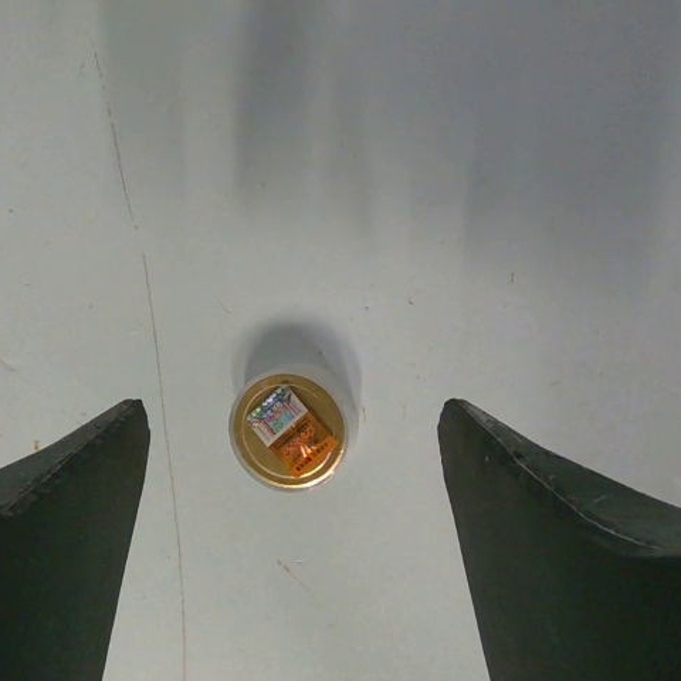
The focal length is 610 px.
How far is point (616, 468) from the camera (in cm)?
17.8
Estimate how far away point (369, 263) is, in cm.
19.2
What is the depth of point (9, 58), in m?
0.222
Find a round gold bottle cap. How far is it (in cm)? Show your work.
Location: (263, 461)
Endpoints: (234, 405), (341, 458)
Apparent size = sqrt((341 - 234)^2 + (458 - 405)^2) = 119 px
Actual size ≈ 3.8 cm
Distance = focal length * actual size / apparent size = 610 * 3.8 / 119 = 19.5 cm
